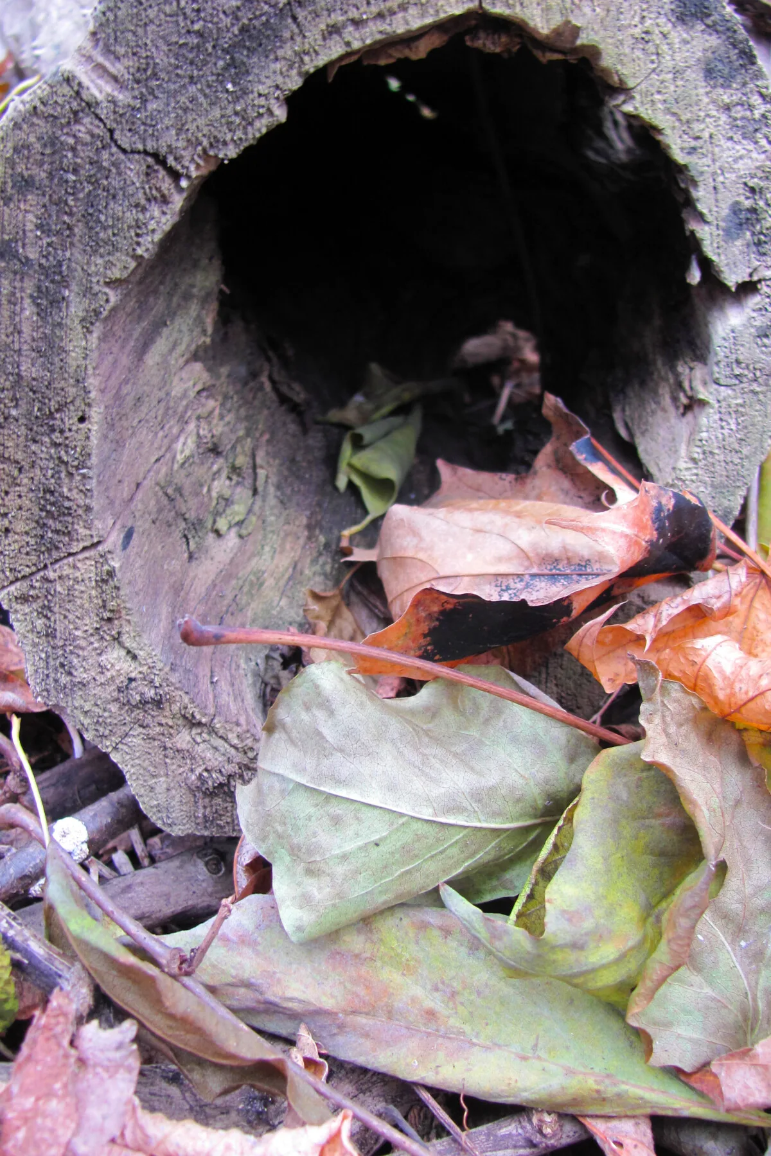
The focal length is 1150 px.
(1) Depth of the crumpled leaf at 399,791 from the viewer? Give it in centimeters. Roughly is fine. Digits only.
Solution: 25
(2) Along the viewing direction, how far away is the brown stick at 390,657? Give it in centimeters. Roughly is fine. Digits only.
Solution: 25
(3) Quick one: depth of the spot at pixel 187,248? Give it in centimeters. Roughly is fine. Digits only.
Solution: 29
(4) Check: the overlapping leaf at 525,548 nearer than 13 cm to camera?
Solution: no
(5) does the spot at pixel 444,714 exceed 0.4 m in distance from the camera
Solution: no
